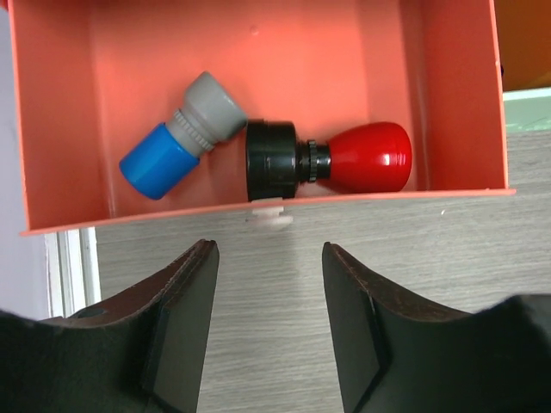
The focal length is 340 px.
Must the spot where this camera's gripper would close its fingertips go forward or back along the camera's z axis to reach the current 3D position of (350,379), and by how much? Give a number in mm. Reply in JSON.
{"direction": "back", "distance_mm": 55}

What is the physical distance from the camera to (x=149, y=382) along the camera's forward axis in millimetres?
68

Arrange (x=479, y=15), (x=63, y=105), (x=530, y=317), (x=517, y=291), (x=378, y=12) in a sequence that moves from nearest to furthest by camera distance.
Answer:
(x=530, y=317)
(x=479, y=15)
(x=63, y=105)
(x=378, y=12)
(x=517, y=291)

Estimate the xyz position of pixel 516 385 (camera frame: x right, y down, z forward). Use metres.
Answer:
(0.026, 0.019, 0.036)

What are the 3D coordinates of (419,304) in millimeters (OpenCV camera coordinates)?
(33, 22, 78)

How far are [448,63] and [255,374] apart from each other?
0.782ft

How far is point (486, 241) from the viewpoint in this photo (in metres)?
0.255

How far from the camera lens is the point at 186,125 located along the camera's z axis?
15.9 cm

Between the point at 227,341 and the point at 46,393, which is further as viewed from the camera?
the point at 227,341

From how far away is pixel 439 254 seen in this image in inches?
10.05

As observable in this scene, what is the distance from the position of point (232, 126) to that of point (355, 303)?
0.104 m

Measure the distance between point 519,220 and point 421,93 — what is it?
151mm

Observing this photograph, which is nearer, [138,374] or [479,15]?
[138,374]

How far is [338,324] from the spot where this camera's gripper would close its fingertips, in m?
0.050

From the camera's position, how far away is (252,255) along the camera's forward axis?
0.849ft

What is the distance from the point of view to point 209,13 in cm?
18.2

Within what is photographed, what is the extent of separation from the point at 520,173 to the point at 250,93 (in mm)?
216

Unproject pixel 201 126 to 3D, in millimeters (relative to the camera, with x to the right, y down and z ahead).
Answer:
(-36, -39, 159)

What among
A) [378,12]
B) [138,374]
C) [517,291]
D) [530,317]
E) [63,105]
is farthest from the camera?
[517,291]

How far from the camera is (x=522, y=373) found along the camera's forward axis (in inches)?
1.39

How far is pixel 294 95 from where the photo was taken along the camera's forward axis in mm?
182

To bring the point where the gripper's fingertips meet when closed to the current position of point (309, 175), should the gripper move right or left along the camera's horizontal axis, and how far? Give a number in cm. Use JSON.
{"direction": "right", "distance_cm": 1.9}

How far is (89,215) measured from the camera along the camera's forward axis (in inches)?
6.52

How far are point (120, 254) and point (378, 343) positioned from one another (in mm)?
238

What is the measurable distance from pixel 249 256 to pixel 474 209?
0.577 feet

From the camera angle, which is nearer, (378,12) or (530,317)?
(530,317)

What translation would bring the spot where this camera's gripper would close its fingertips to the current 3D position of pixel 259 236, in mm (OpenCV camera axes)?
(-9, 3, 110)
